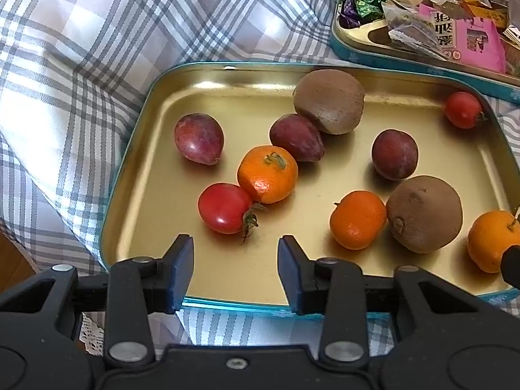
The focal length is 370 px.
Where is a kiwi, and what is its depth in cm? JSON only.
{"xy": [424, 207], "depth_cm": 20.5}
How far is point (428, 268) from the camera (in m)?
0.222
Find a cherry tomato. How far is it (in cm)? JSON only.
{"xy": [224, 207], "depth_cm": 23.5}
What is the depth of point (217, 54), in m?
0.344
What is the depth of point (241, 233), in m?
0.252
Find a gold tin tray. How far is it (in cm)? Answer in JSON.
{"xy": [156, 191], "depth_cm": 27.4}
